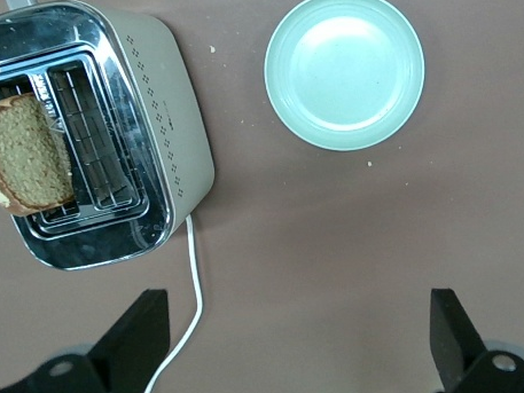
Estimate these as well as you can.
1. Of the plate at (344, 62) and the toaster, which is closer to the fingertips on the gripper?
The toaster
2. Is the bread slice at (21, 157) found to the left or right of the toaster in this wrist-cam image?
Left
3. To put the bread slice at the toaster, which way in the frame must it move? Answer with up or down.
Up
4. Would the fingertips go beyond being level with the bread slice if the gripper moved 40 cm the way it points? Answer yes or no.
Yes
